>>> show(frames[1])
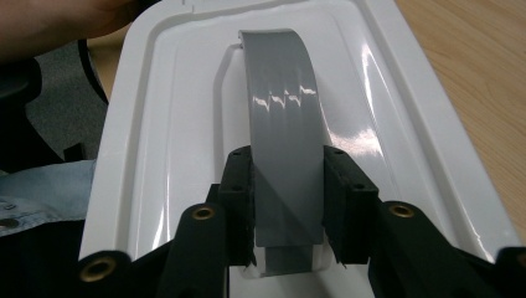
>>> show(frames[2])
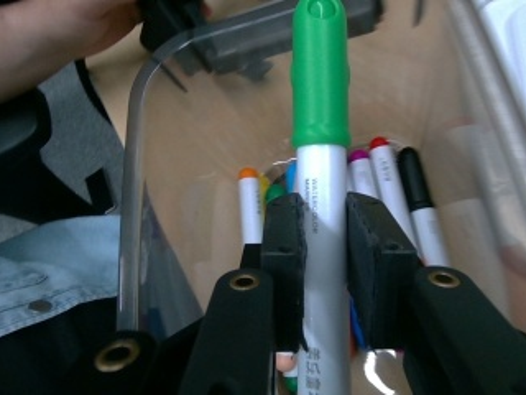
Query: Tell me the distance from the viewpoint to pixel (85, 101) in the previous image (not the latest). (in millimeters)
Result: 1104
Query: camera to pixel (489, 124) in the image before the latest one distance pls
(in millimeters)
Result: 255
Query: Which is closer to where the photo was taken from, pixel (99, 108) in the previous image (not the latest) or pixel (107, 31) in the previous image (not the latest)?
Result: pixel (107, 31) in the previous image (not the latest)
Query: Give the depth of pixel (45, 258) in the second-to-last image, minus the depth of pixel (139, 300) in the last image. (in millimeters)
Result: 81
